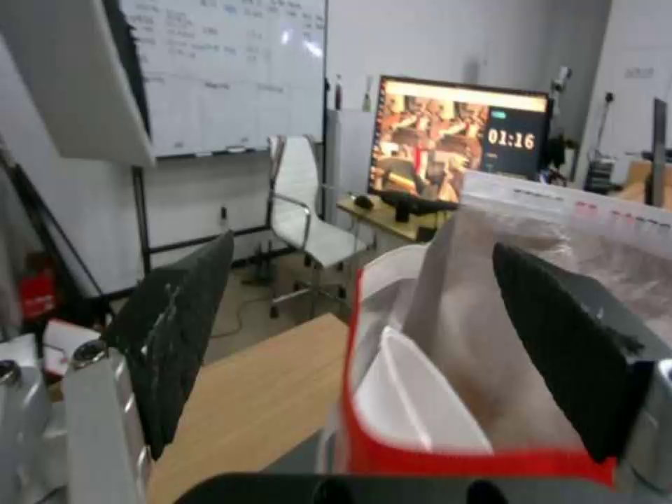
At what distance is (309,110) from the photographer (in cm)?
320.7

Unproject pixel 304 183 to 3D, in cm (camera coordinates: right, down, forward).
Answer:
(-25.2, -40.7, 265.7)

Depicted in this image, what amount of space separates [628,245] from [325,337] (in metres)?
0.57

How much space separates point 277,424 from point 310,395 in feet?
0.27

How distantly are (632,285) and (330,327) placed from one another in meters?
0.58

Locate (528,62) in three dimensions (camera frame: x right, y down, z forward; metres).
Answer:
(3.208, -2.387, 5.658)

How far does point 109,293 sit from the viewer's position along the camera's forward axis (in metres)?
2.57

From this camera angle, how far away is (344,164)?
3514 mm

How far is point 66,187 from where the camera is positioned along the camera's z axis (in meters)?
2.27

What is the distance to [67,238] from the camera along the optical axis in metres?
2.19

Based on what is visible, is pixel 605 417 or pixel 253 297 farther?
pixel 253 297

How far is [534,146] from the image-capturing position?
1.29 metres

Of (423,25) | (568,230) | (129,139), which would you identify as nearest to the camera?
(568,230)

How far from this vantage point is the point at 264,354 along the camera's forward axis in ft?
2.36

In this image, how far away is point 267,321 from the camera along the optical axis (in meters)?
2.53

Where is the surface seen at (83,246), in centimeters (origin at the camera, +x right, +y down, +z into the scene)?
(-181.1, -3.4, 240.2)

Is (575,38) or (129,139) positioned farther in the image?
(575,38)

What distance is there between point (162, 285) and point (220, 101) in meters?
2.83

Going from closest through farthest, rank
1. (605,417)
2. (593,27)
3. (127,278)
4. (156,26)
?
(605,417) < (156,26) < (127,278) < (593,27)

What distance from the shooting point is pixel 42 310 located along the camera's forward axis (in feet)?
6.59

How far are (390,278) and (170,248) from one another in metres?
2.74

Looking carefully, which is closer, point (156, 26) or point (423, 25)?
point (156, 26)

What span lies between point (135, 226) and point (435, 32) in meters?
3.67
